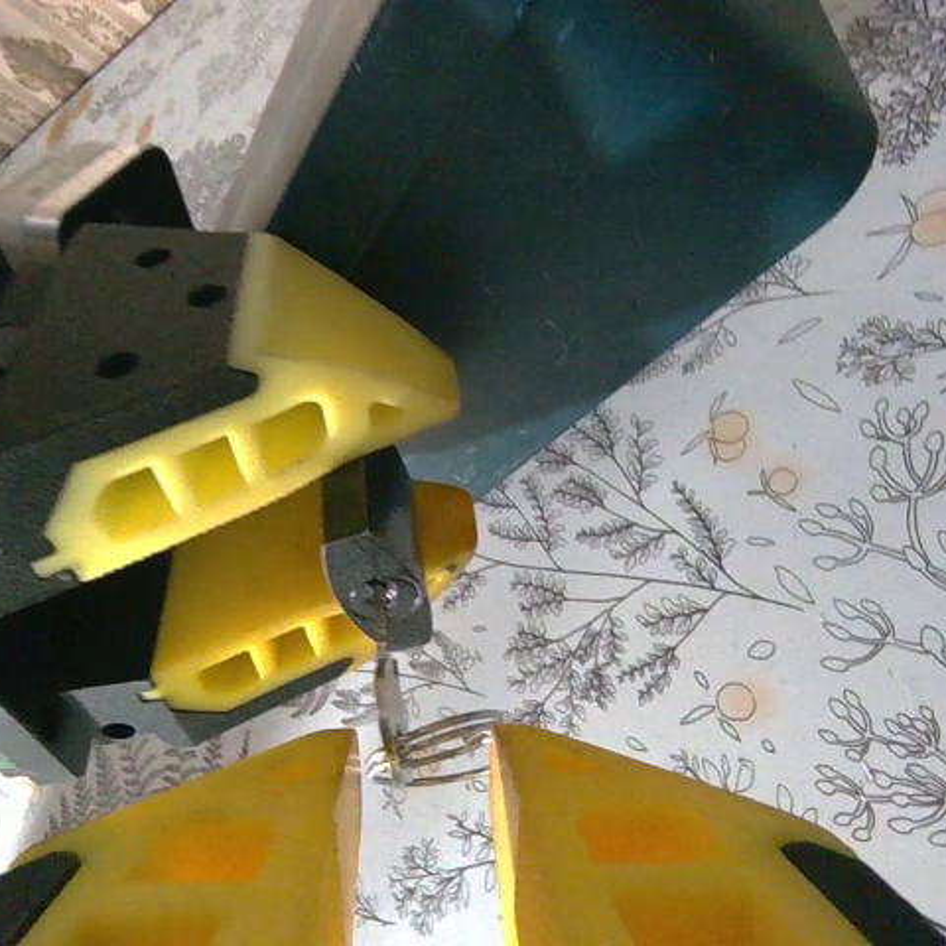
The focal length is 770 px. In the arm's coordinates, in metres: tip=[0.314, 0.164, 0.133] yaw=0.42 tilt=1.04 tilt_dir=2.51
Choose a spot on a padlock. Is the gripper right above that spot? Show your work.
Padlock: pixel (375, 562)
Spot straight below the gripper: (754, 780)
Offset right in the image: about -0.010 m
Offset up in the image: about 0.029 m
Image right, in the arm's axes = (cos(yaw), sin(yaw)) = (cos(0.42), sin(0.42)) = (0.913, 0.408)
Image up, in the arm's axes = (-sin(yaw), cos(yaw)) = (-0.408, 0.913)
Move = offset right * image right + offset up * image up = -0.010 * (0.913, 0.408) + 0.029 * (-0.408, 0.913) = (-0.021, 0.022) m
New position = tip + move = (0.314, 0.164) + (-0.021, 0.022) = (0.293, 0.186) m
Distance to move = sqrt((-0.021)^2 + 0.022^2) = 0.030 m
Lined up (within 0.02 m)? 0.030 >= 0.02, so no
